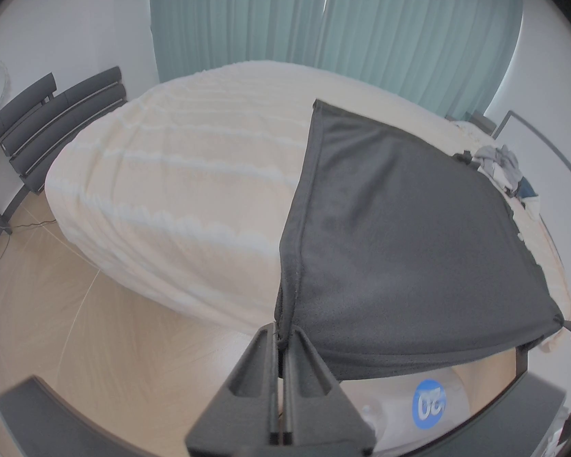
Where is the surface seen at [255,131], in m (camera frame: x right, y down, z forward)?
(-0.041, -0.135, 0.228)

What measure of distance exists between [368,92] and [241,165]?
841 mm

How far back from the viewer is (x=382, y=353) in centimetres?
10.6

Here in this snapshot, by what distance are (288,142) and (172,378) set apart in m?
0.631

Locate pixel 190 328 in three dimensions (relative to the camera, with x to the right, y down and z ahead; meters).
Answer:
(-0.275, 0.289, 0.426)

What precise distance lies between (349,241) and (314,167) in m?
0.094

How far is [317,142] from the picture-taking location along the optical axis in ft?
0.751

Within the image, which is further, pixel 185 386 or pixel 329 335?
pixel 185 386

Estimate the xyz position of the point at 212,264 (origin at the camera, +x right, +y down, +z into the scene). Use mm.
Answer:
(-64, 31, 146)

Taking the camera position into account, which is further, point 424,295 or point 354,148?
point 354,148

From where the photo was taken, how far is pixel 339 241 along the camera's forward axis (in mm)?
144

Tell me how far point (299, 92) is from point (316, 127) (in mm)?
257

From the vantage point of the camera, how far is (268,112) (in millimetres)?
281

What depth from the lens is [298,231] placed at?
14.1cm

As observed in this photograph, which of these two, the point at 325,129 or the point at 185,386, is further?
the point at 185,386

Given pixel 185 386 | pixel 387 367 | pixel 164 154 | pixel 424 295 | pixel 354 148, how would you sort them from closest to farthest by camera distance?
1. pixel 387 367
2. pixel 424 295
3. pixel 164 154
4. pixel 354 148
5. pixel 185 386

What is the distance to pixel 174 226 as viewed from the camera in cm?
13.7

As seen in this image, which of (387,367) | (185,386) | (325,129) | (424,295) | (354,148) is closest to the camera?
(387,367)

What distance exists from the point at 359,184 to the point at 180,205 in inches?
7.29

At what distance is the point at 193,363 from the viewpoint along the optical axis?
0.377 metres

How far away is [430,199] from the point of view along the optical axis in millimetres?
205

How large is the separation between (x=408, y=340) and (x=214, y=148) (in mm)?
274

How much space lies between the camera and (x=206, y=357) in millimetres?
393
